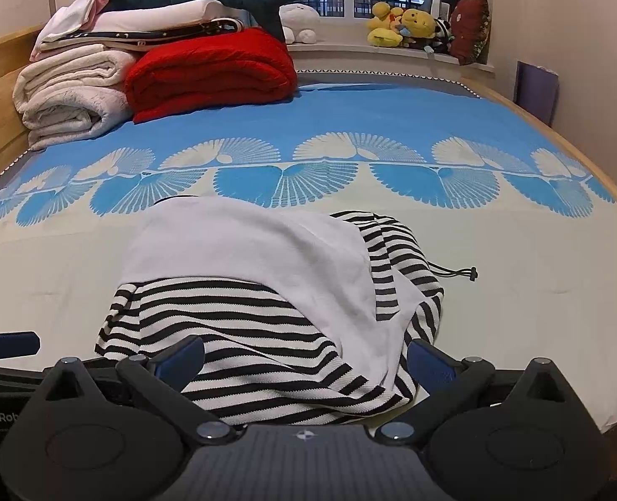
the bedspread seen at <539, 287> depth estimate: 346 millimeters
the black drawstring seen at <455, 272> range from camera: 367 millimeters
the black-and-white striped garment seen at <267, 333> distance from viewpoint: 250 millimeters
